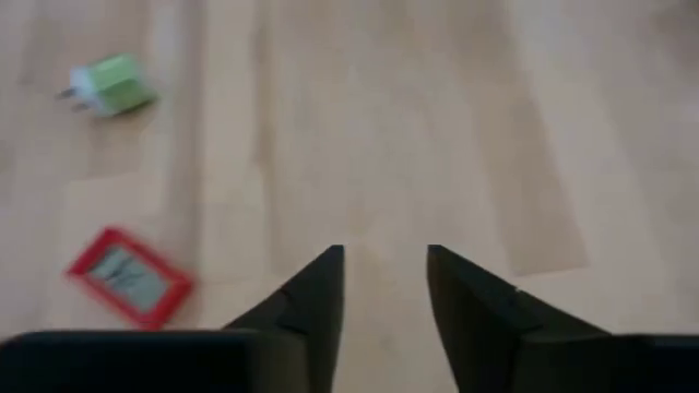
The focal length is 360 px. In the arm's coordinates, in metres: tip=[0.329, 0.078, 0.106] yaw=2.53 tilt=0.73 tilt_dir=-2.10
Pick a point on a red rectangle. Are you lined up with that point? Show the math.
Red rectangle: at (129, 276)
Spot straight below the gripper: (382, 294)
Gap right in the image ≈ -0.144 m
Gap up in the image ≈ 0.007 m
Image right, in the arm's axes = (cos(yaw), sin(yaw)) = (cos(2.53), sin(2.53)) = (-0.819, 0.574)
Image up, in the arm's axes = (-sin(yaw), cos(yaw)) = (-0.574, -0.819)
Move = gap right × image right + gap up × image up = -0.144 × (-0.819, 0.574) + 0.007 × (-0.574, -0.819) = (0.114, -0.088) m
Target = tip + move = (0.329, 0.078) + (0.114, -0.088) = (0.443, -0.010) m
Length of the move = √(0.114² + (-0.088)²) = 0.144 m
Lined up (within 0.02 m)? 0.144 ≥ 0.02, so no
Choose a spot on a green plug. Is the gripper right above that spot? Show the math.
Green plug: at (110, 84)
Spot straight below the gripper: (382, 294)
Gap right in the image ≈ -0.173 m
Gap up in the image ≈ 0.128 m
Image right, in the arm's axes = (cos(yaw), sin(yaw)) = (cos(2.53), sin(2.53)) = (-0.819, 0.574)
Image up, in the arm's axes = (-sin(yaw), cos(yaw)) = (-0.574, -0.819)
Move = gap right × image right + gap up × image up = -0.173 × (-0.819, 0.574) + 0.128 × (-0.574, -0.819) = (0.068, -0.204) m
Target = tip + move = (0.329, 0.078) + (0.068, -0.204) = (0.397, -0.126) m
Length of the move = √(0.068² + (-0.204)²) = 0.215 m
Lined up (within 0.02 m)? 0.215 ≥ 0.02, so no
